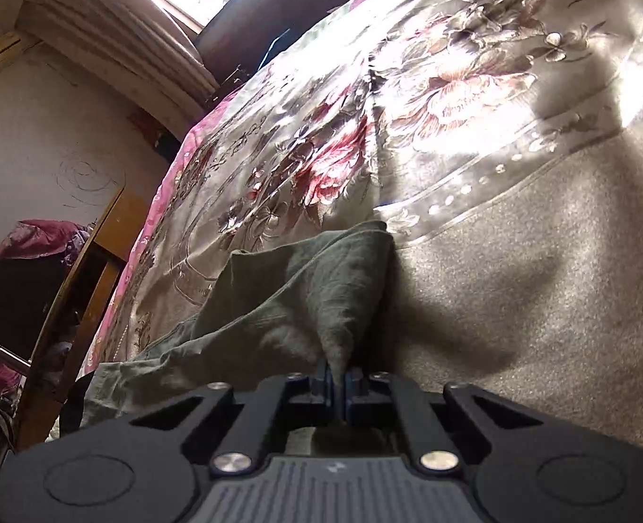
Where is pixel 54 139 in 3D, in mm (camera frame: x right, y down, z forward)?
(-1694, -788, 1663)

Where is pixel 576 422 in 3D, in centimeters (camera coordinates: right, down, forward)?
(7.8, 4.8, 7.9)

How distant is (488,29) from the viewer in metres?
0.228

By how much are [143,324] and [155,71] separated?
2135mm

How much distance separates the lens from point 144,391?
0.187 m

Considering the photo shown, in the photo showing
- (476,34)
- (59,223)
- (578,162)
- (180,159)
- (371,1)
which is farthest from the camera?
(59,223)

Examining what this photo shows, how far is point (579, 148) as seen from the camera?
12.5 centimetres

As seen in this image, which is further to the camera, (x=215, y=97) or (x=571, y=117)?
(x=215, y=97)

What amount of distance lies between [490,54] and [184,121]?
231.1 cm

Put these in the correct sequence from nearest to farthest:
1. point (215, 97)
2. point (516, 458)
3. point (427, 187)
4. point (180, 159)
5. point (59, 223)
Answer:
point (516, 458) → point (427, 187) → point (180, 159) → point (59, 223) → point (215, 97)

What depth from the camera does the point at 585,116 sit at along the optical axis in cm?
12.8

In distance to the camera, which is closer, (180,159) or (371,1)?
(371,1)

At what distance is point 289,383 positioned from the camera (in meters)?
0.095

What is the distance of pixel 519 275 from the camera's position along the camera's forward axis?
0.121 m

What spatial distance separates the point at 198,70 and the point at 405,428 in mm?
2364

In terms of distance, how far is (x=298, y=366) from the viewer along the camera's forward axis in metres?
0.152

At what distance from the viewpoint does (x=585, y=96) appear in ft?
0.433

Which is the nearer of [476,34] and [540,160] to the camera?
[540,160]

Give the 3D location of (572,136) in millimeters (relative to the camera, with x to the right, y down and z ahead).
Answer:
(119, -61, 130)

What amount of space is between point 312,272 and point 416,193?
0.247 feet

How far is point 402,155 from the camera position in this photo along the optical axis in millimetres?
220

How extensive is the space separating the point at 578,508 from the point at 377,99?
308 millimetres

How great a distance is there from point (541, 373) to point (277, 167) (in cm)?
35.7
